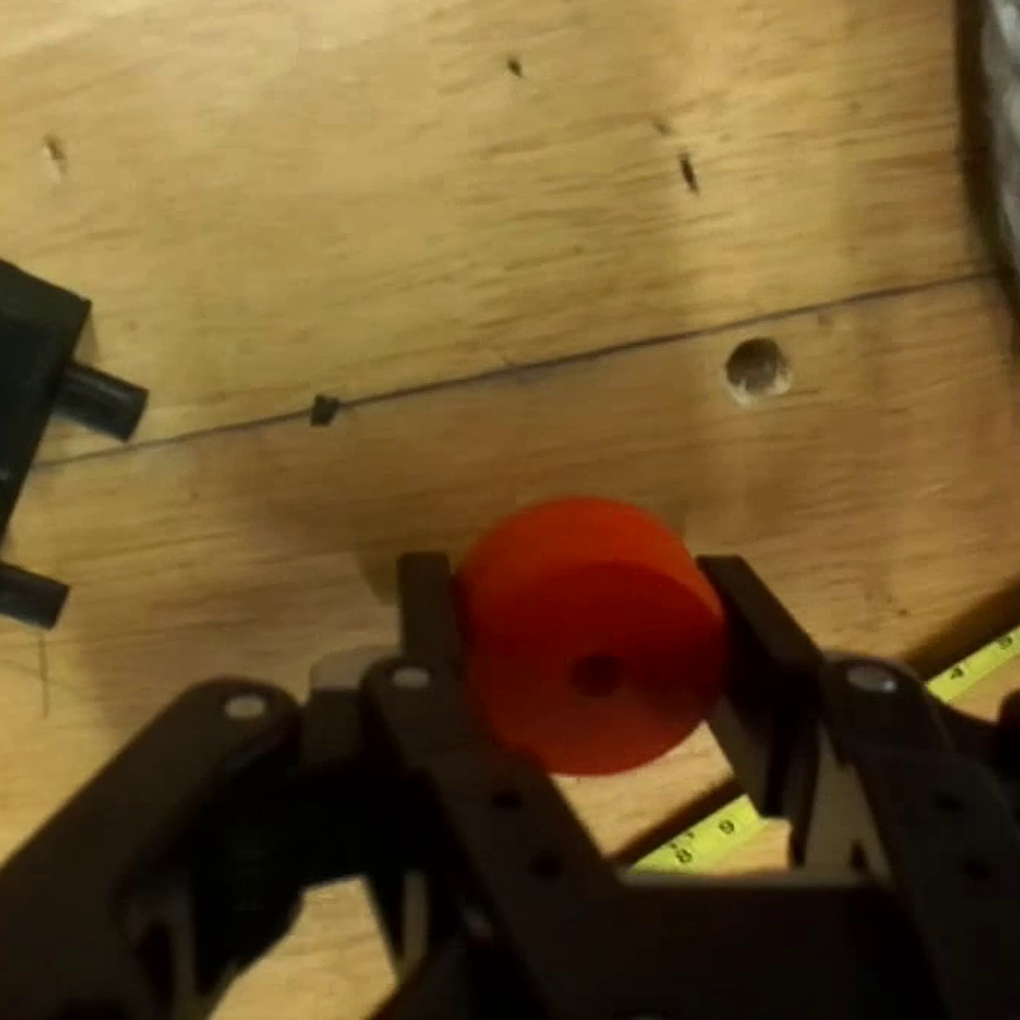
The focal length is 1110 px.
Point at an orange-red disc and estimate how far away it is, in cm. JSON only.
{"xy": [589, 606], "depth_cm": 15.1}
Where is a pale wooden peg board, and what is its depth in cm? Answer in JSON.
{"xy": [366, 215], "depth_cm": 16.0}
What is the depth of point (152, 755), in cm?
11.0
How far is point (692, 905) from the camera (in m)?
0.091
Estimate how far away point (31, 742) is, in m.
0.189
